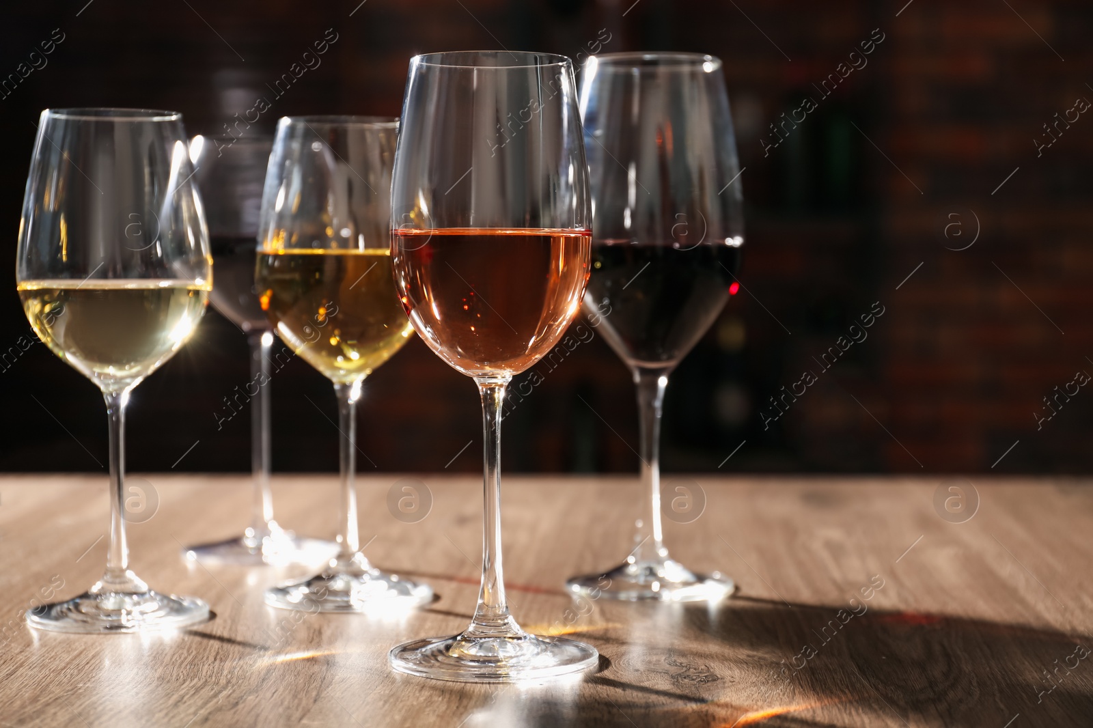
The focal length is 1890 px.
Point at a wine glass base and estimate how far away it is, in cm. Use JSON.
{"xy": [492, 658], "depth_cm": 64.4}
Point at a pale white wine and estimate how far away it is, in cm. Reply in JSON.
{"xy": [113, 322], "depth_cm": 72.5}
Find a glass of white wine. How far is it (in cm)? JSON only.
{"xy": [113, 300], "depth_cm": 72.3}
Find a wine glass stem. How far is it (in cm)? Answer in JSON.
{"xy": [492, 558], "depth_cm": 66.5}
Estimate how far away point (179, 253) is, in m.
0.732
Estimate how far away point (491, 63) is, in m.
0.647
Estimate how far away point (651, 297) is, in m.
0.822
